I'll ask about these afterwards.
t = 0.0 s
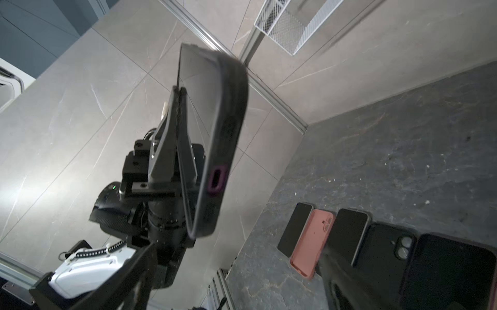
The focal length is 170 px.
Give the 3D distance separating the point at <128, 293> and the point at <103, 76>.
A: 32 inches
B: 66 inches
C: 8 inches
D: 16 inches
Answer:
A
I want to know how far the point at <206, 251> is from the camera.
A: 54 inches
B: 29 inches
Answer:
B
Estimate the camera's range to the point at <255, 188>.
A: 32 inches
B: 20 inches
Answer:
A
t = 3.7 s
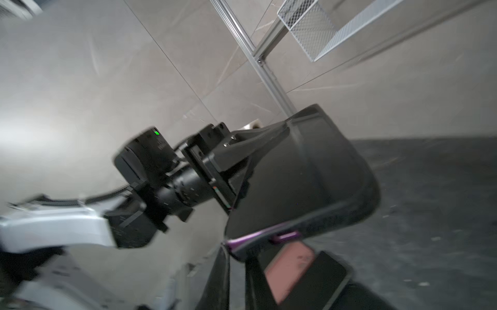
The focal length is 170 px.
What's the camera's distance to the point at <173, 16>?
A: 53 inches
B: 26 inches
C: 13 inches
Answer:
B
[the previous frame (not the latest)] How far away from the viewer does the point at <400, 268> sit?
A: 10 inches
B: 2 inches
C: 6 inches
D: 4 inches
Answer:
A
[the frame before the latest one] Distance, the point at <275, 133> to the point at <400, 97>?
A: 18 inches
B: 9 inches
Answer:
A
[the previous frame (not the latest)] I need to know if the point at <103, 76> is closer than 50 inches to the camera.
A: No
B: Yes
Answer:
B
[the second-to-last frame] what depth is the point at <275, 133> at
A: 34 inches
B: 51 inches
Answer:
A
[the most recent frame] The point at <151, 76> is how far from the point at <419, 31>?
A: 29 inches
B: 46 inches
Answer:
A
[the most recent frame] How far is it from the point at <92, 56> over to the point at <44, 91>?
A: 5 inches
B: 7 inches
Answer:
B
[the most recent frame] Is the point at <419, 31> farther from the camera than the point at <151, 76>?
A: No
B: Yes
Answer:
A
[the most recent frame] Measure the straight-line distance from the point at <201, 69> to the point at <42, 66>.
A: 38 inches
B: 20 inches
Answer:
B
